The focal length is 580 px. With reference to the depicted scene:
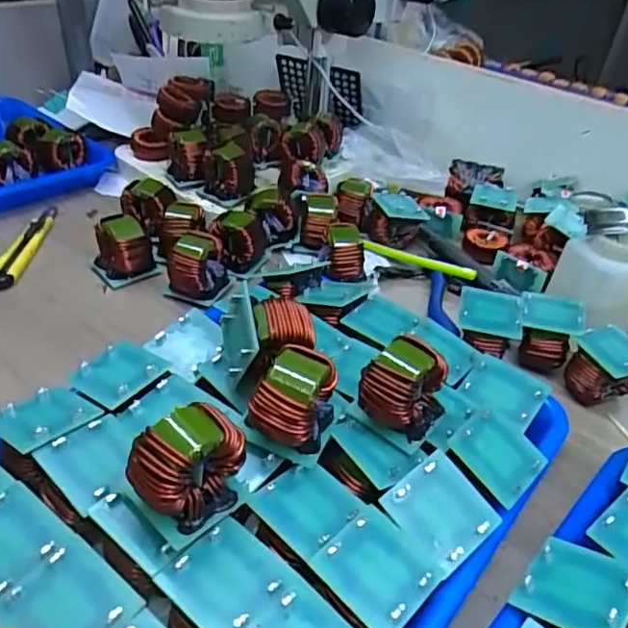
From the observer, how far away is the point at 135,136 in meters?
0.647

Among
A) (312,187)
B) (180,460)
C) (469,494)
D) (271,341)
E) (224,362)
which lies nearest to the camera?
(180,460)

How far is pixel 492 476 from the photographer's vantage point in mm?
308

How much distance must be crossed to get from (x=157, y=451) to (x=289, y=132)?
45.1cm

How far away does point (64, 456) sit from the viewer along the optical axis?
294mm

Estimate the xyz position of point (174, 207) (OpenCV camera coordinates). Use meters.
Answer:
(-0.126, -0.097, 0.525)

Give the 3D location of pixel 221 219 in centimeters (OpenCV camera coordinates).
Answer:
(-8.0, -8.2, 50.6)

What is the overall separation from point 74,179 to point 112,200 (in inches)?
1.83

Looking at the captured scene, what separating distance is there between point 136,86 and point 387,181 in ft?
1.334

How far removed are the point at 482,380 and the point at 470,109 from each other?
17.29 inches

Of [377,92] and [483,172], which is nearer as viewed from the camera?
[483,172]

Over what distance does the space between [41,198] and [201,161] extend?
0.176 metres

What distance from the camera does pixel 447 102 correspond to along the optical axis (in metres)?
0.696

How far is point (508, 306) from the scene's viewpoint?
43.6 cm

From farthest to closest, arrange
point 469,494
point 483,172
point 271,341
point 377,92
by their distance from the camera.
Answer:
point 377,92 > point 483,172 > point 271,341 > point 469,494

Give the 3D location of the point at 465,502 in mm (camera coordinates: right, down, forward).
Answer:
(77, 96, 289)

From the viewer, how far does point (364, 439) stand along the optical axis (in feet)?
1.049

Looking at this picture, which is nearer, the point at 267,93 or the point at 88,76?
the point at 267,93

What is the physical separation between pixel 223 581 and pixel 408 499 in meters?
0.097

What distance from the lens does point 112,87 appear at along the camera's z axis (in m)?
0.766

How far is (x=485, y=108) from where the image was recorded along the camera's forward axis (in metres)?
0.680

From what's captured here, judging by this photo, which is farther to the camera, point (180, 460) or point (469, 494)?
point (469, 494)

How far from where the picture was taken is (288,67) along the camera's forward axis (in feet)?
2.490
